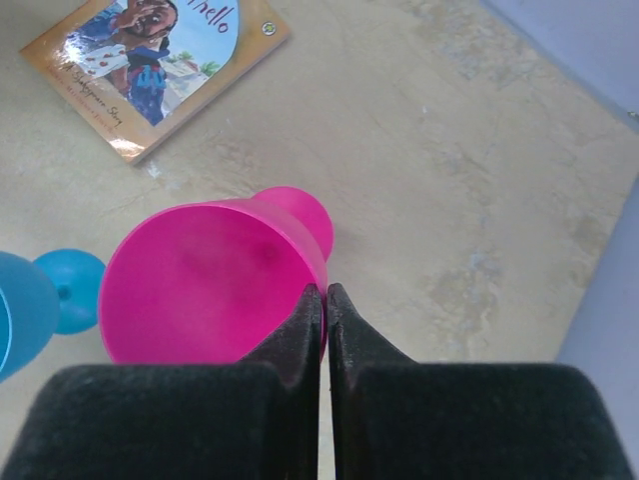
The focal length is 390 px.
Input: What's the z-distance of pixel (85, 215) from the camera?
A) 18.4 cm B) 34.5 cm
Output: B) 34.5 cm
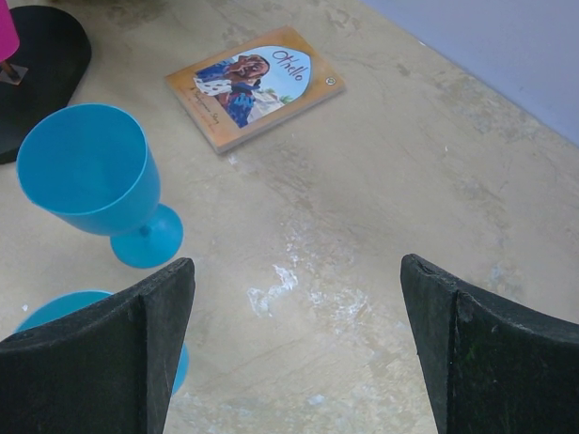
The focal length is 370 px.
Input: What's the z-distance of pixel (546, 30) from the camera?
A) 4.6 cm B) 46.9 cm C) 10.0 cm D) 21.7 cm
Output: B) 46.9 cm
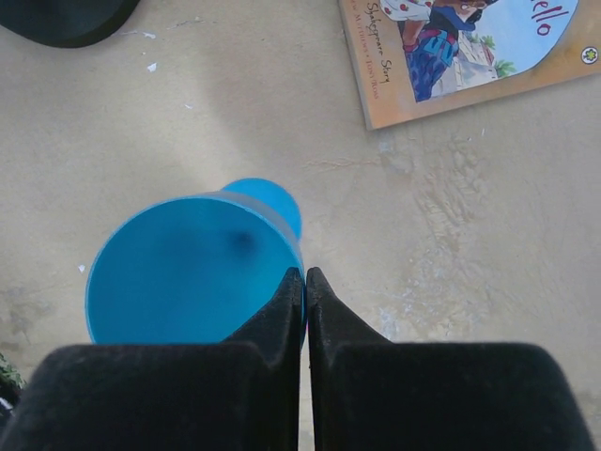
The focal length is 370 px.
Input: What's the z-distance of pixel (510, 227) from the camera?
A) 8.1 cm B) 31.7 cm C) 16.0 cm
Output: B) 31.7 cm
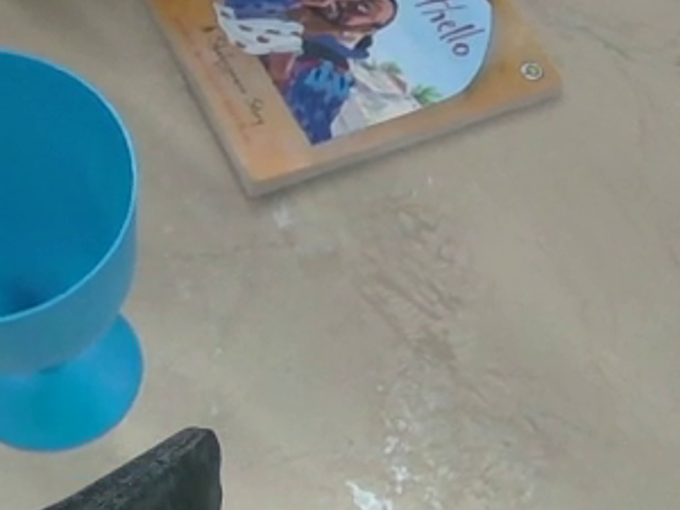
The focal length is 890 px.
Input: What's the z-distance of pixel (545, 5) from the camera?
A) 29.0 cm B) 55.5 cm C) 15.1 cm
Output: B) 55.5 cm
